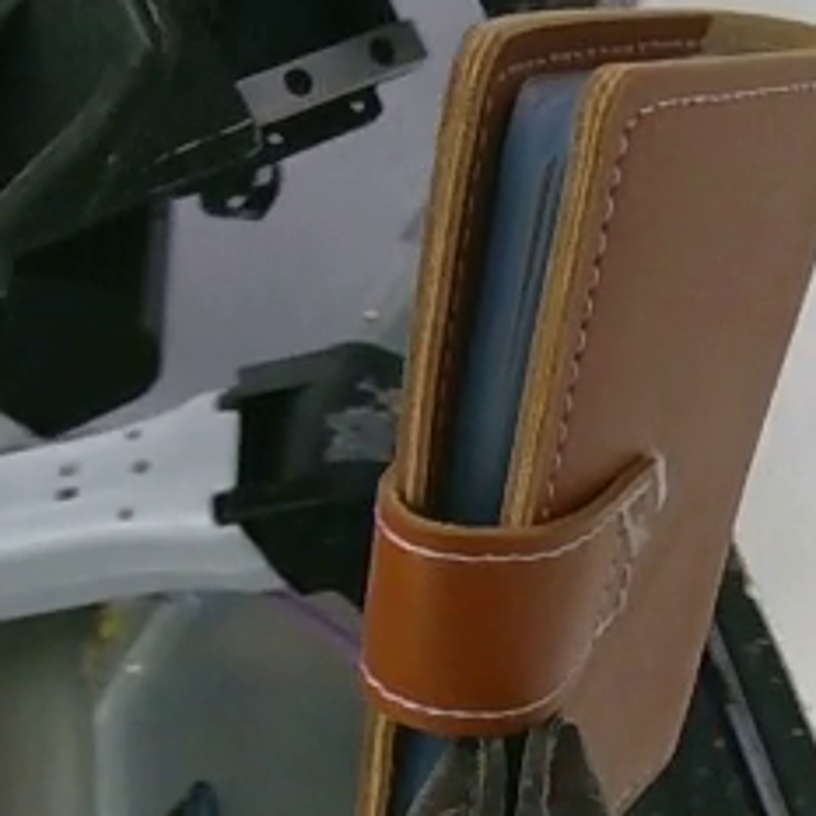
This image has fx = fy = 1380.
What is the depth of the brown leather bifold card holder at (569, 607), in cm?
14.1
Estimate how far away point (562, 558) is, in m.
0.130
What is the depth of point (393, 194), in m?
0.769
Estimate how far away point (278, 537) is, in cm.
48.7
